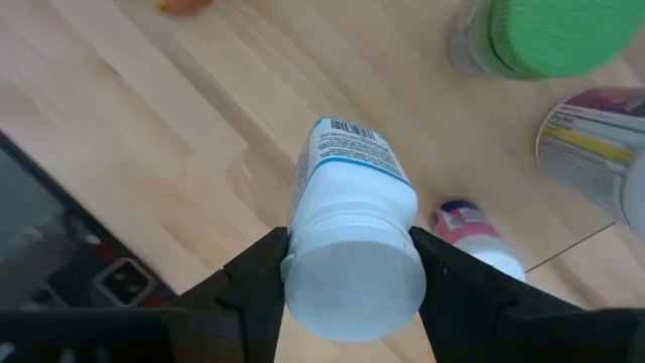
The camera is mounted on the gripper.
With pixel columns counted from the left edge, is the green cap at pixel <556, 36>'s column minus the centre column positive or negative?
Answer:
Positive
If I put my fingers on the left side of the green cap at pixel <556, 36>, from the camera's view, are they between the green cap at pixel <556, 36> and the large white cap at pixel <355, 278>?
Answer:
Yes
